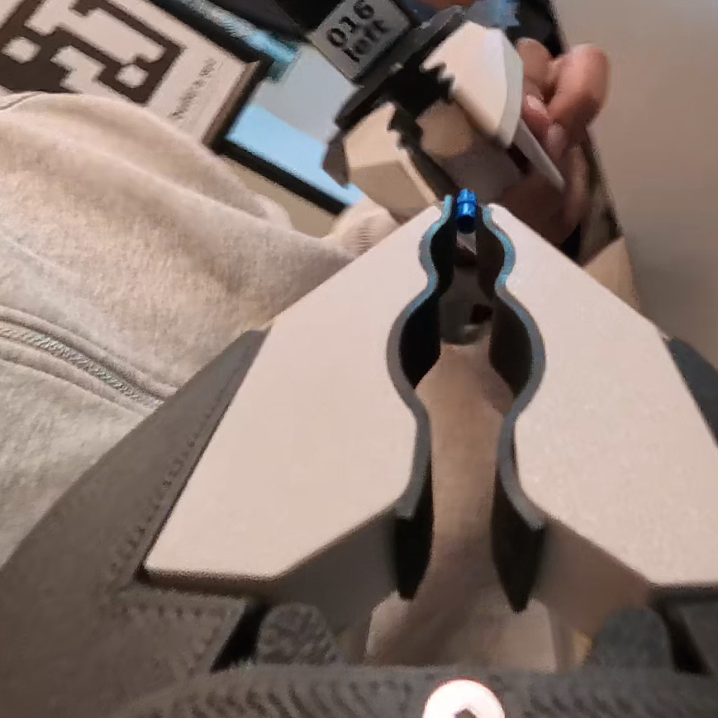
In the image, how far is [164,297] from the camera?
0.310m

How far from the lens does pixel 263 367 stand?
0.305ft

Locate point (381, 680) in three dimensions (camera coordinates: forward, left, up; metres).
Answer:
(0.057, -0.003, -0.025)

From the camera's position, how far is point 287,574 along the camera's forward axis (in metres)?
0.070

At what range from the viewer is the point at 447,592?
24.9 cm

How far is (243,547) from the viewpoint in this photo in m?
0.073

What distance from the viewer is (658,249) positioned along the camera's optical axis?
261mm

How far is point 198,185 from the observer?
1.234 feet

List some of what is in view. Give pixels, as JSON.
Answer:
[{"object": "small blue pin", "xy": [463, 213]}]

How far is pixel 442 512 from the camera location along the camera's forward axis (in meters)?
0.258
